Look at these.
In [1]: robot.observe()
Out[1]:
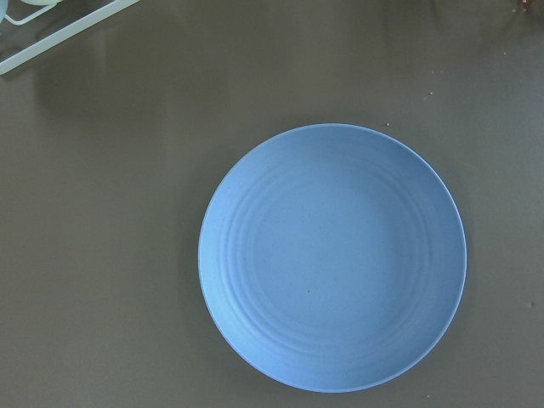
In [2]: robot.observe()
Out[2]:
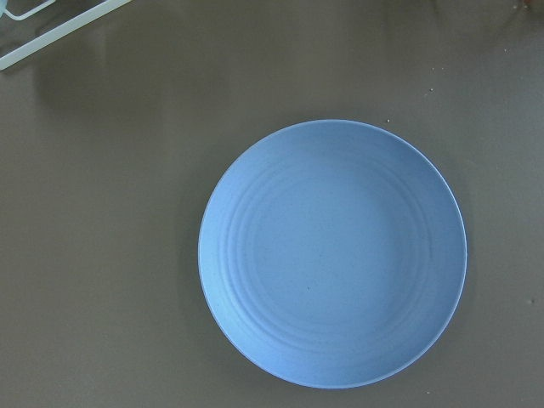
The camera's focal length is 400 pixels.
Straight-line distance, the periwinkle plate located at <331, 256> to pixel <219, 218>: 10.5 cm.
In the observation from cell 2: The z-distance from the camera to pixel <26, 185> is 36.6 cm.
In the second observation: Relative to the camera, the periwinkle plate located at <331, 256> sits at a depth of 35.7 cm.
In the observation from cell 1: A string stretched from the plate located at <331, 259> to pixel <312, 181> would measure 7.3 cm.
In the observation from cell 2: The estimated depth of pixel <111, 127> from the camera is 36.6 cm.
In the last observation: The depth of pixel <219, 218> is 34.4 cm.
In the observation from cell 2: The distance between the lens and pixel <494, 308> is 35.8 cm.
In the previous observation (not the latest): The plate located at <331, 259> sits 35.7 cm from the camera.
